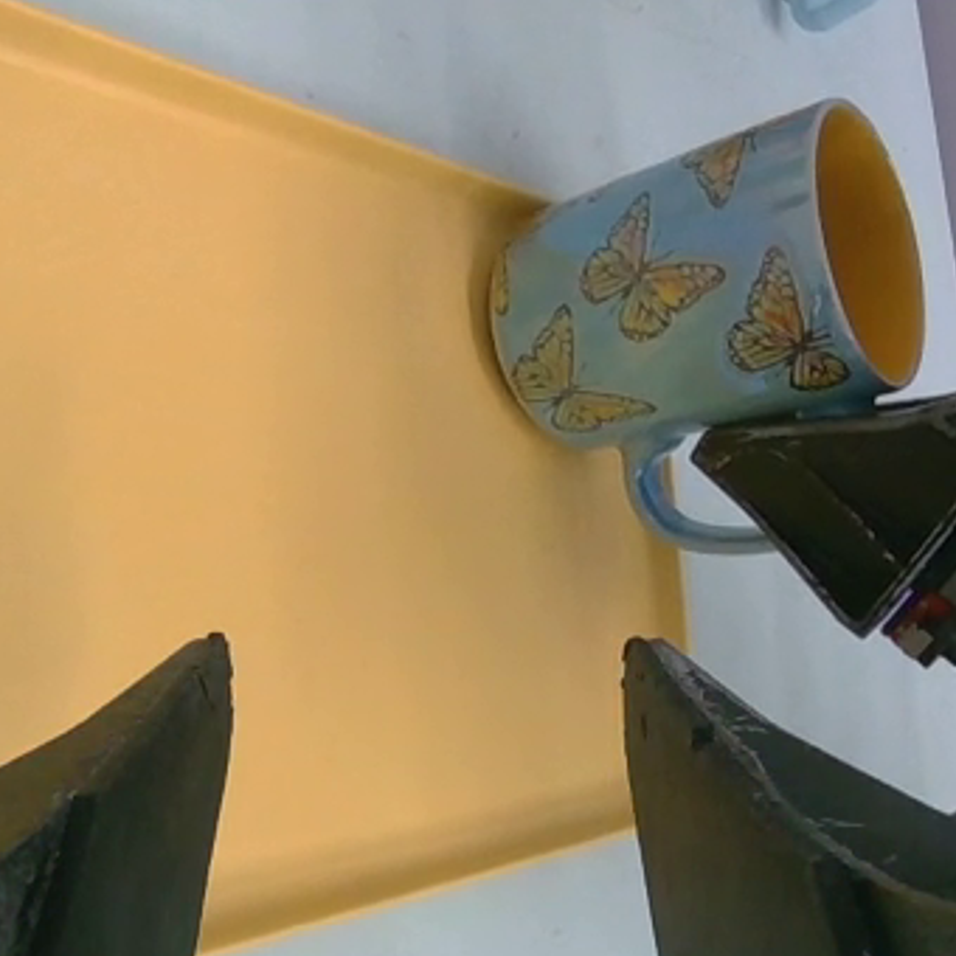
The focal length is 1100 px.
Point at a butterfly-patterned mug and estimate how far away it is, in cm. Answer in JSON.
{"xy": [738, 282], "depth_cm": 30.5}
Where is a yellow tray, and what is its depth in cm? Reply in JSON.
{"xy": [130, 378], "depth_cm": 27.0}
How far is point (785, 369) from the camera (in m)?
0.31
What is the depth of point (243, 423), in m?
0.29
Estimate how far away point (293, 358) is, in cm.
30.8
